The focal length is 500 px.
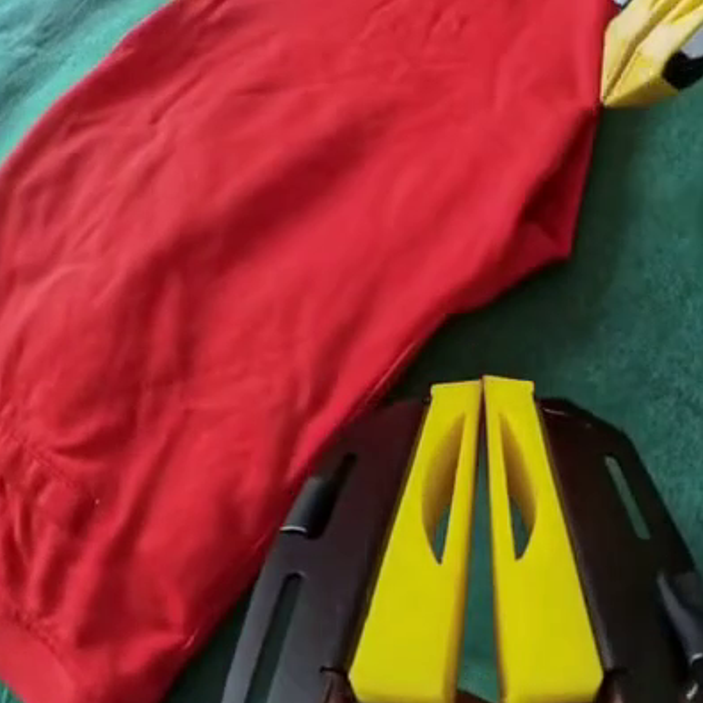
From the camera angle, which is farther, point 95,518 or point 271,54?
point 271,54

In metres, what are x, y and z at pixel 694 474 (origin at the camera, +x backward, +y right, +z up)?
(-0.175, 0.145, -0.052)

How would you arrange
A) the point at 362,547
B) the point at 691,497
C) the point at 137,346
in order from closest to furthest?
1. the point at 362,547
2. the point at 691,497
3. the point at 137,346

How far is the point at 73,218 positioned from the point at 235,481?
0.175m

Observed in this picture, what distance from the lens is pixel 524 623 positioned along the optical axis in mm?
63

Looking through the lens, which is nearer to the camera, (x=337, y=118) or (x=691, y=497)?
(x=691, y=497)

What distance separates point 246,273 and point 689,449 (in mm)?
211

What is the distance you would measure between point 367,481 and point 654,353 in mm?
166

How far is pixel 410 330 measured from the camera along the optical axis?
19.1 cm

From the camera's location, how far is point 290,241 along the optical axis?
227 mm

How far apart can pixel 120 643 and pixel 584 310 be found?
0.257 meters

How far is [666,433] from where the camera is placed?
183 millimetres

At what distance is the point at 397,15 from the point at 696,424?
28.1cm

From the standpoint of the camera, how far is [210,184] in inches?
9.34

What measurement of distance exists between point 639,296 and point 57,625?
1.021 feet

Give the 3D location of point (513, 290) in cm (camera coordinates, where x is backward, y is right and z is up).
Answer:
(-21.7, 7.2, 2.8)

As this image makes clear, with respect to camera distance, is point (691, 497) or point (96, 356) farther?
point (96, 356)

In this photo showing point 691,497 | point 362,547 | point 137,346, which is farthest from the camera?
point 137,346

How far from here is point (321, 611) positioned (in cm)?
7.1

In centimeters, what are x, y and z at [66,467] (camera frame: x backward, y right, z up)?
(-21.5, -13.4, -4.9)

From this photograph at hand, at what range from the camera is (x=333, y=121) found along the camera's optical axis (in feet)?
0.782

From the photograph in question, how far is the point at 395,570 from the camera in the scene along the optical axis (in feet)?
0.249

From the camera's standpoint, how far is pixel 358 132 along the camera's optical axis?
236 mm
